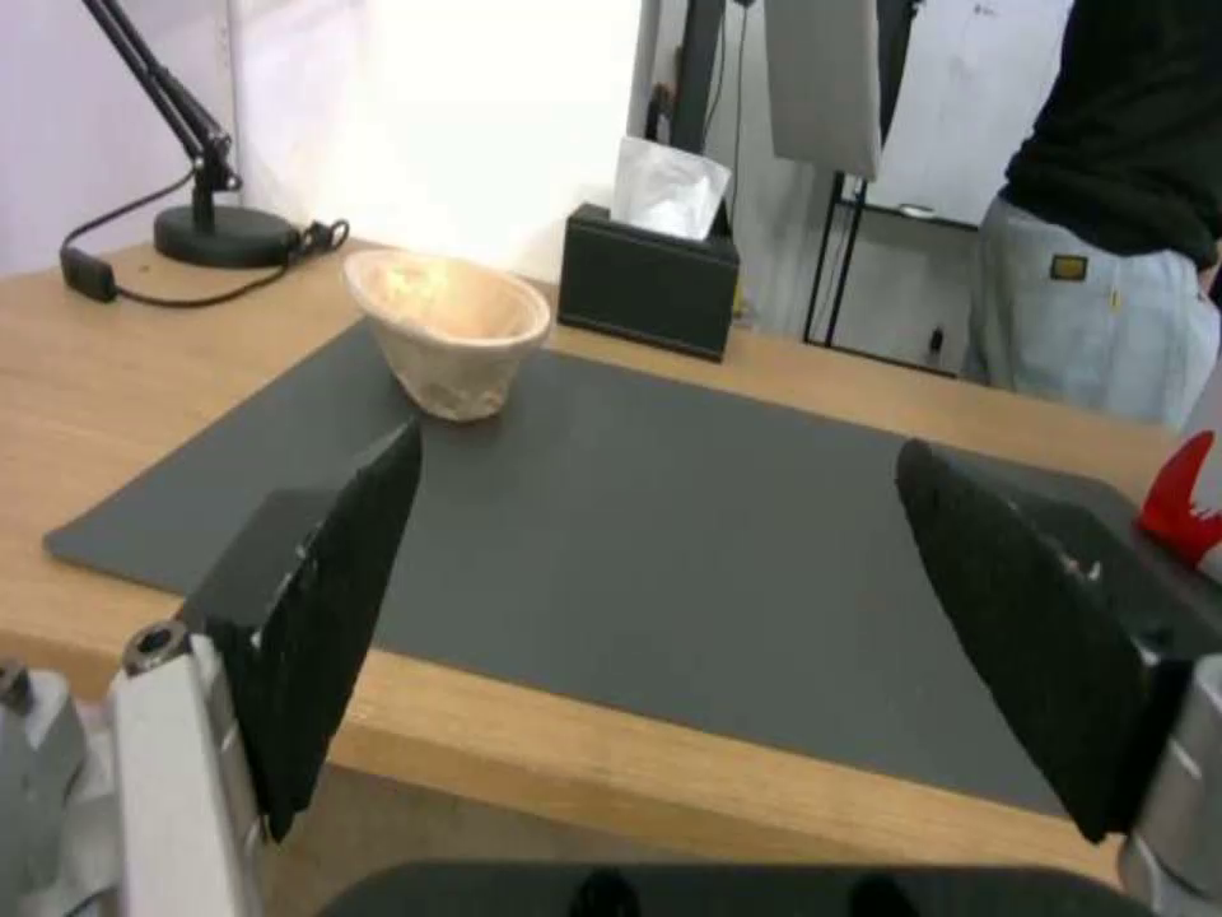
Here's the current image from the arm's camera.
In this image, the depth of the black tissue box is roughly 707 mm.
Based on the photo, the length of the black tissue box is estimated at 197 mm.
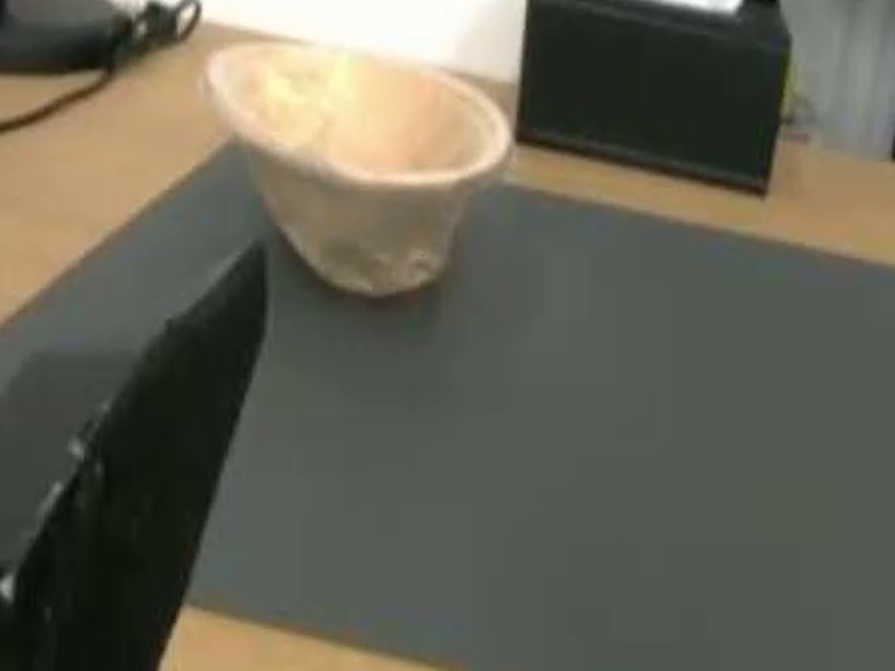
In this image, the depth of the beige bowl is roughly 445 mm.
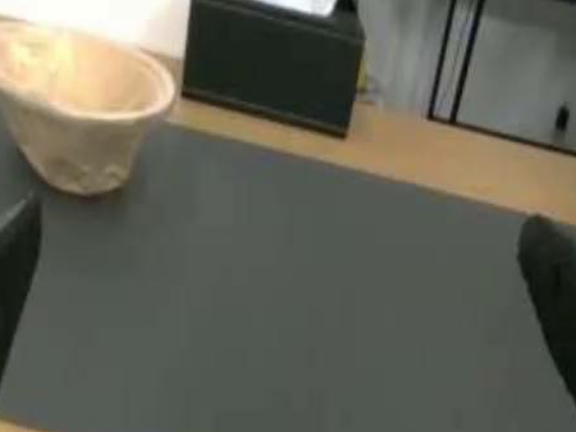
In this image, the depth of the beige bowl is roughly 426 mm.
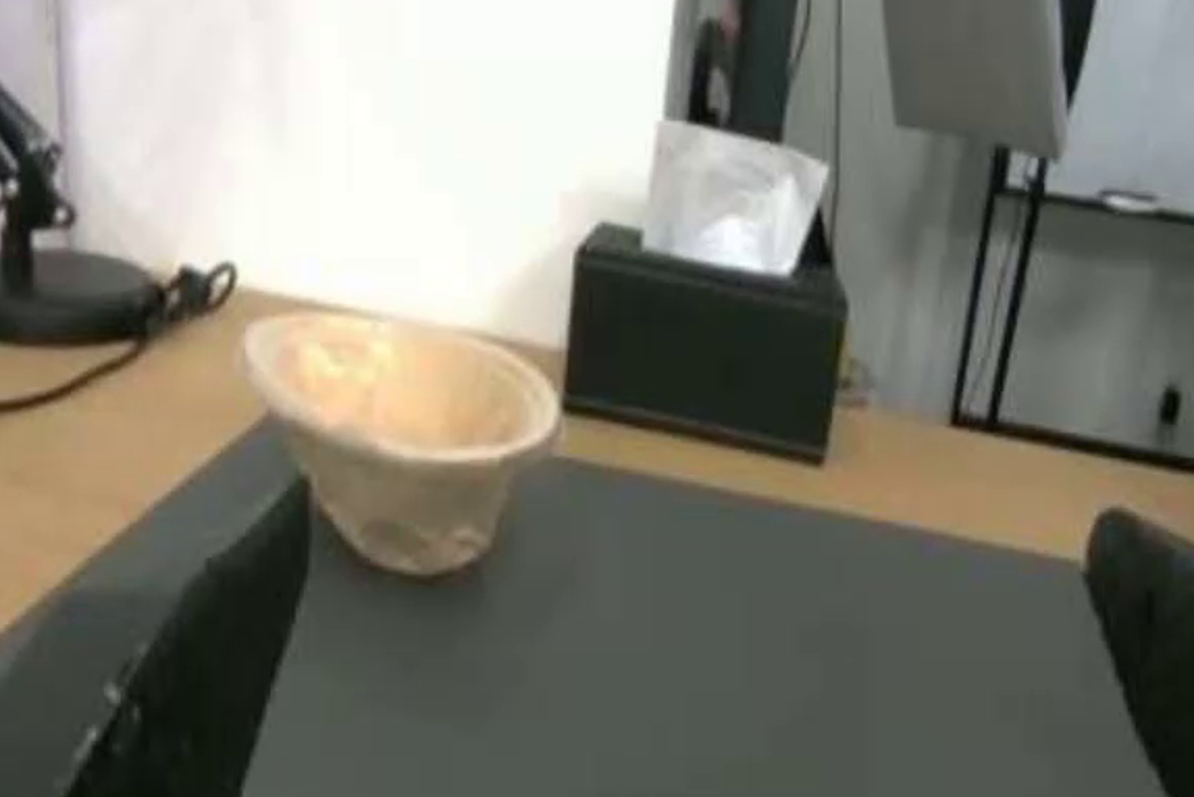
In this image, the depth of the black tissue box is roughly 740 mm.
